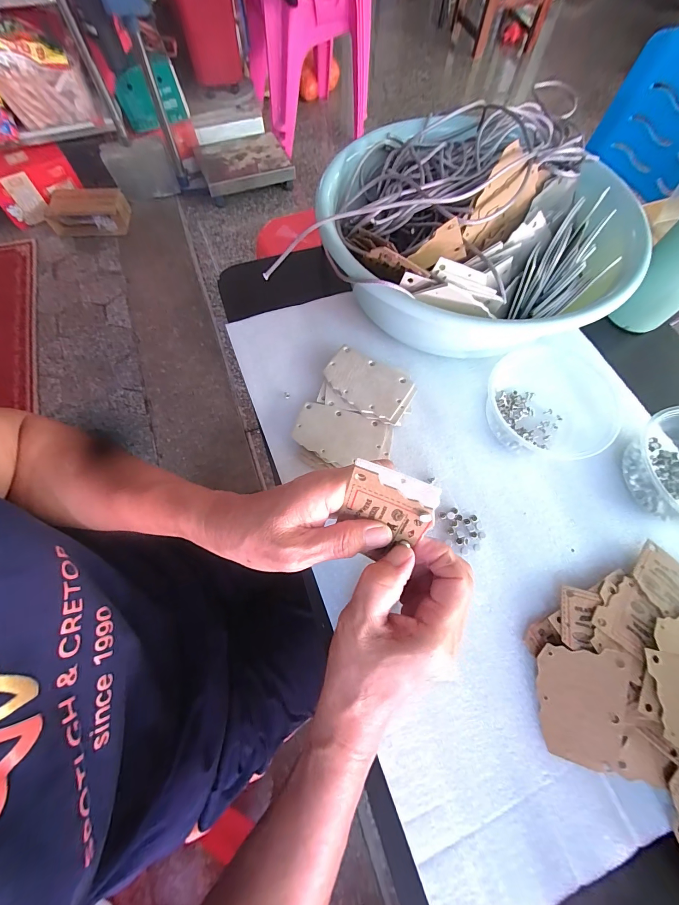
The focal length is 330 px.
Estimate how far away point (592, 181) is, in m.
0.288
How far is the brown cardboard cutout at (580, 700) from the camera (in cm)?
23.9
